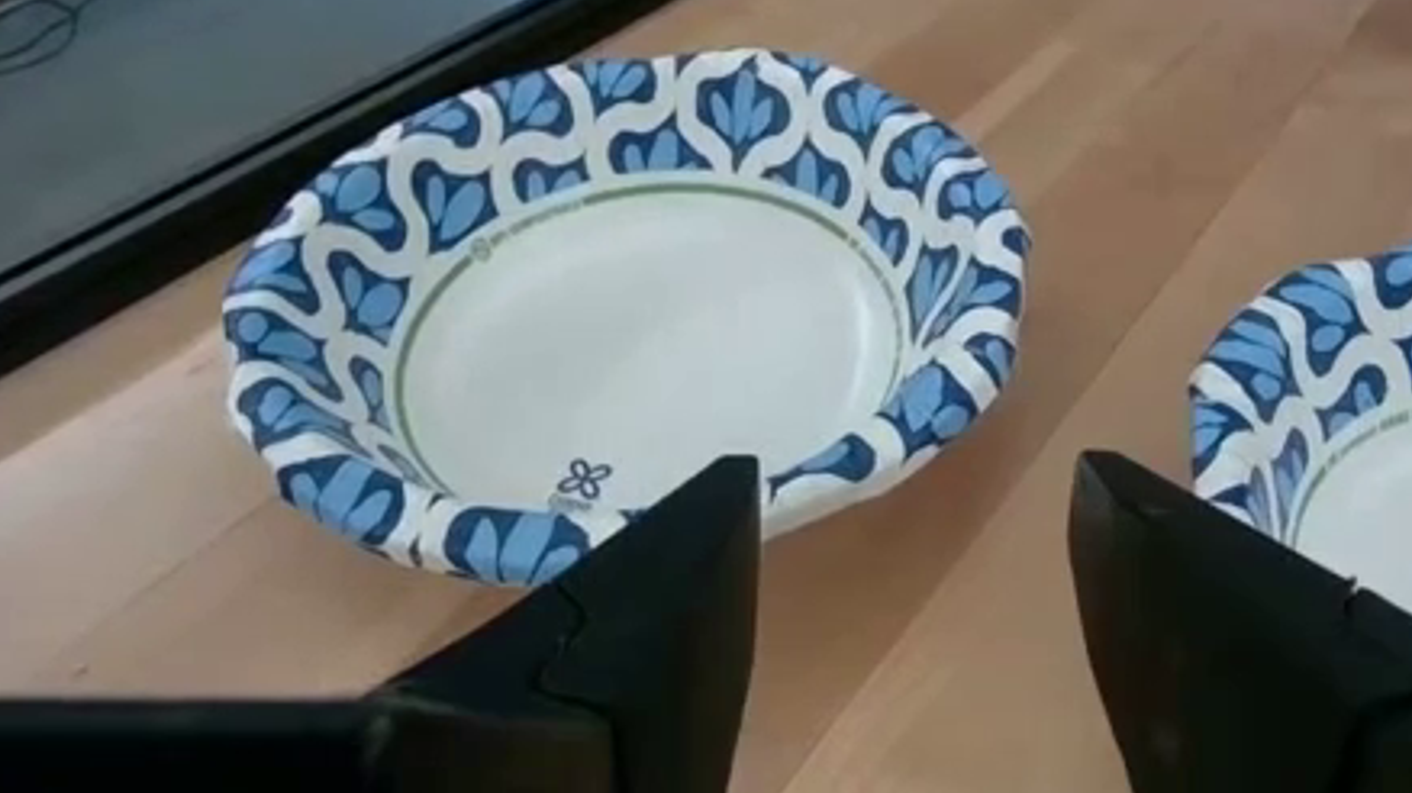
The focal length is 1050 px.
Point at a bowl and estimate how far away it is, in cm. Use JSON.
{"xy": [656, 265], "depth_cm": 28.7}
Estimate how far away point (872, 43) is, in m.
0.39
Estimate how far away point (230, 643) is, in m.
0.21
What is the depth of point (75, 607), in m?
0.22
